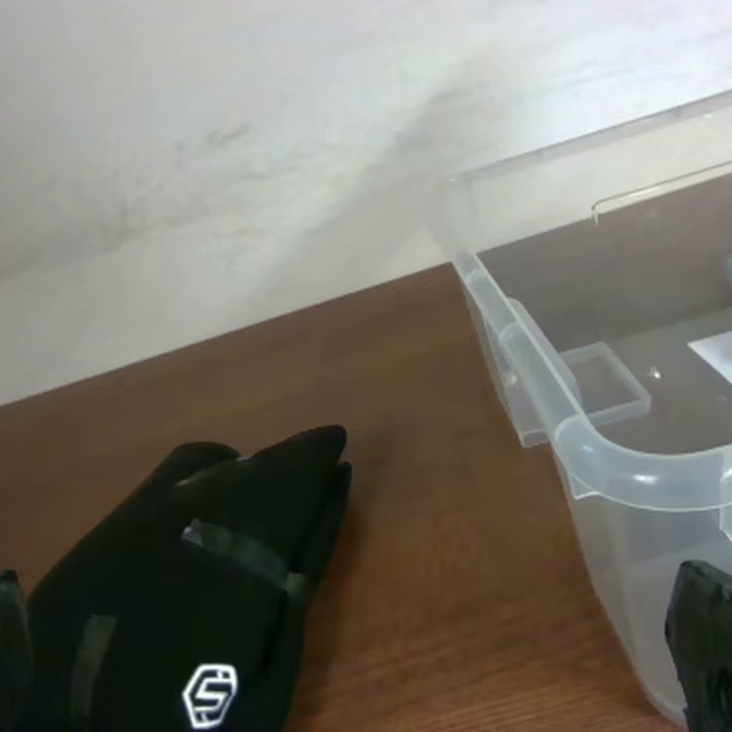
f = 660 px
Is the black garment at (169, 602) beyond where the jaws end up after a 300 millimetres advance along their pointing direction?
No
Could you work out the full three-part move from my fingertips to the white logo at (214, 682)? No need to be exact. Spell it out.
Fifty-two millimetres to the left / one hundred forty-four millimetres down / one hundred millimetres forward
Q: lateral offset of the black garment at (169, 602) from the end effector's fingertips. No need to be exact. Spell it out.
Seventy-five millimetres to the left
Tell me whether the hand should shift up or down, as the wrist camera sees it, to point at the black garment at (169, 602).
Down
